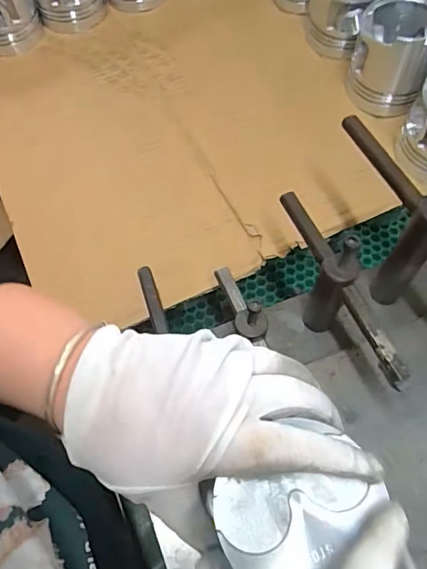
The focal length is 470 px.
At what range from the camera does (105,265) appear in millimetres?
428

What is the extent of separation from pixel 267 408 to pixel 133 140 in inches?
14.19

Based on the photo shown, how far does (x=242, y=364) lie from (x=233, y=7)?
0.531 meters

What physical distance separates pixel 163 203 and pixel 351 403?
25.0 cm

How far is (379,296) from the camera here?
393mm

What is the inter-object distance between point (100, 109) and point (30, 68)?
0.121 m

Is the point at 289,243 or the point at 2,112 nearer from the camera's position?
the point at 289,243

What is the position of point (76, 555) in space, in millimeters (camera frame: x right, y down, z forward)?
(-67, 133, 228)

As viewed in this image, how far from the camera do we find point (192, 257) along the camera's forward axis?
1.411 feet

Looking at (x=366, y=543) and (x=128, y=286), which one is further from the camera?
(x=128, y=286)

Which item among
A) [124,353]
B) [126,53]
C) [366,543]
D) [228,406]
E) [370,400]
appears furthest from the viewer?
[126,53]

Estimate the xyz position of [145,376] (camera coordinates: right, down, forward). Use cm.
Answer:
(-3.5, 4.7, 24.2)

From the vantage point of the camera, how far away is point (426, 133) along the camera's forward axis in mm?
434

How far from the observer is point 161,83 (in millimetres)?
546

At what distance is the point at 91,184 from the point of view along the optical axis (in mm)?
476

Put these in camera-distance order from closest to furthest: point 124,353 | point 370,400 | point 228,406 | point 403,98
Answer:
point 228,406 → point 124,353 → point 370,400 → point 403,98

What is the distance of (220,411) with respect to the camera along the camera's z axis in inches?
8.96

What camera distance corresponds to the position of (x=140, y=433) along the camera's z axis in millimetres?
227

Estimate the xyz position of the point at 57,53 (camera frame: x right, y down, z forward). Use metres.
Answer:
(-0.192, -0.283, 0.565)

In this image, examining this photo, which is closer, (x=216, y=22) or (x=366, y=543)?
(x=366, y=543)

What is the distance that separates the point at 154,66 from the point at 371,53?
242mm

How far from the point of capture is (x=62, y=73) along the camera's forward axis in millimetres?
547

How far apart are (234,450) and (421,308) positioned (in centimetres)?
23.8
